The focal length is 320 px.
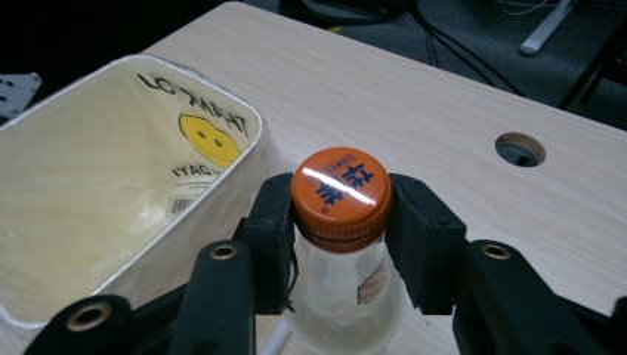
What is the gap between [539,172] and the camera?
0.323 metres

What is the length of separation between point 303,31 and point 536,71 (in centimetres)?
122.8

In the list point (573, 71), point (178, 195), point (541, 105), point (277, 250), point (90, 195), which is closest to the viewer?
point (277, 250)

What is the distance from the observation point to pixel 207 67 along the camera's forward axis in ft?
1.564

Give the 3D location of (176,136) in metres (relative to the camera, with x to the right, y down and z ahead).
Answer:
(-0.132, -0.039, 0.310)

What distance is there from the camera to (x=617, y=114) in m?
1.123

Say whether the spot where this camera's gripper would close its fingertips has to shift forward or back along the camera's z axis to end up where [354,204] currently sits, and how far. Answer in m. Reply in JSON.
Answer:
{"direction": "back", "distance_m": 0.029}

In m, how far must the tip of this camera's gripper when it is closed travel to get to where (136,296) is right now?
0.121

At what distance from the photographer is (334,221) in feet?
0.265

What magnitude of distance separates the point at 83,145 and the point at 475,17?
1802mm

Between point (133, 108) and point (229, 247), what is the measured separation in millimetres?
253

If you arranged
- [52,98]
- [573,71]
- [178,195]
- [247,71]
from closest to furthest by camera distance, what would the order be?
[52,98], [178,195], [247,71], [573,71]

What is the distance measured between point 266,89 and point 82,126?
23.5cm

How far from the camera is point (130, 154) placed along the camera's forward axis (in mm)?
289

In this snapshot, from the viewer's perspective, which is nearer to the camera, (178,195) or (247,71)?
(178,195)

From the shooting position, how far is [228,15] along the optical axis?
56.3 centimetres

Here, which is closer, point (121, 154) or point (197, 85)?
point (197, 85)

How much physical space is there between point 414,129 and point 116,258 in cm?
33.1

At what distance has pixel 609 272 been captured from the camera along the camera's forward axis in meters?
0.261

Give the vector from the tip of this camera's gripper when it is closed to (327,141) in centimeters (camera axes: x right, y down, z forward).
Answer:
(0.8, -4.8, 25.9)

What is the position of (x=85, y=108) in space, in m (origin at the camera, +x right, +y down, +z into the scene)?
(-0.173, -0.052, 0.242)

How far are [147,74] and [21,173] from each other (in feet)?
0.370

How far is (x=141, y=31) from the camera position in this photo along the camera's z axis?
3.784ft

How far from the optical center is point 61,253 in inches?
9.14

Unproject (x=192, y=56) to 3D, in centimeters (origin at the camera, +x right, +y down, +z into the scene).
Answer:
(-18.6, -18.6, 49.7)

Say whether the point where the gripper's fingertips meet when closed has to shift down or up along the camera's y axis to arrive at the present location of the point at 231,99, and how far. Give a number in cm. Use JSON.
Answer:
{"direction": "up", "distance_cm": 5.7}
